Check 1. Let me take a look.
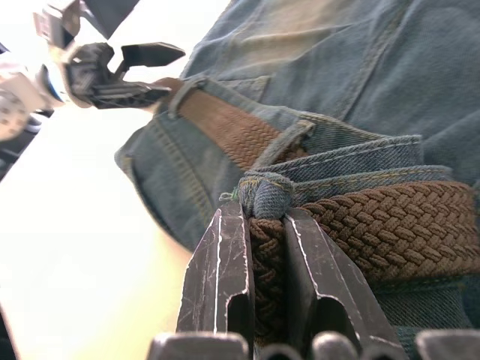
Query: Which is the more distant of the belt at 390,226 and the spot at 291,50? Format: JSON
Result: {"estimate": "spot at 291,50"}
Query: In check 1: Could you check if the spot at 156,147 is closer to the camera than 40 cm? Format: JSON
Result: {"estimate": true}
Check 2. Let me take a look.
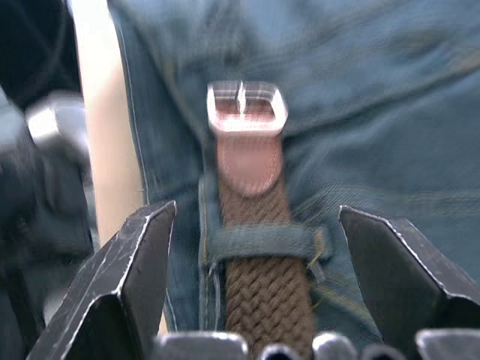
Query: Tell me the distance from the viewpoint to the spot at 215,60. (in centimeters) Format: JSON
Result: {"estimate_cm": 19.3}
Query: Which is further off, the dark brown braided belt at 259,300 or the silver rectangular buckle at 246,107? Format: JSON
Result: {"estimate": "silver rectangular buckle"}
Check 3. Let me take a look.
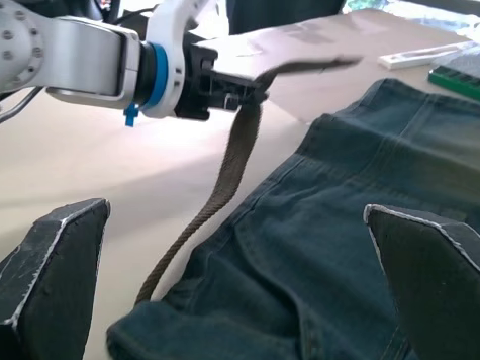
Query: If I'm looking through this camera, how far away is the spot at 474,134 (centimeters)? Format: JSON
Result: {"estimate_cm": 43.5}
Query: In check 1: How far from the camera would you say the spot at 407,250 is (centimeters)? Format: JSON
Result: {"estimate_cm": 8.6}
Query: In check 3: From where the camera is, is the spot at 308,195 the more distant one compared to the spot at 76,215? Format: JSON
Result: {"estimate": true}
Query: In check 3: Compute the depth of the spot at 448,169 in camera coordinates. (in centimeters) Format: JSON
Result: {"estimate_cm": 37.5}
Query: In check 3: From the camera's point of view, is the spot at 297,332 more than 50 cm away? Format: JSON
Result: {"estimate": false}
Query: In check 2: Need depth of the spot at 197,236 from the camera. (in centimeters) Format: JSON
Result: {"estimate_cm": 15.2}
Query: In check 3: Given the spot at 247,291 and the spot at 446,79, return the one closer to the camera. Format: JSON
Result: {"estimate": "spot at 247,291"}
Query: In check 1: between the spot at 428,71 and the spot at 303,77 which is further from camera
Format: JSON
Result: {"estimate": "spot at 303,77"}
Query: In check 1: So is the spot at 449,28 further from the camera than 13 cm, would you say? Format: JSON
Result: {"estimate": true}
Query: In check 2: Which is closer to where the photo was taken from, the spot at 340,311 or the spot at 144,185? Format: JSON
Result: {"estimate": "spot at 340,311"}
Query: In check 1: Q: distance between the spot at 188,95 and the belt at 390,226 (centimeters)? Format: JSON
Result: {"estimate_cm": 23.8}
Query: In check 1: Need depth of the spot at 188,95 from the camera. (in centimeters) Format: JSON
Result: {"estimate_cm": 28.3}
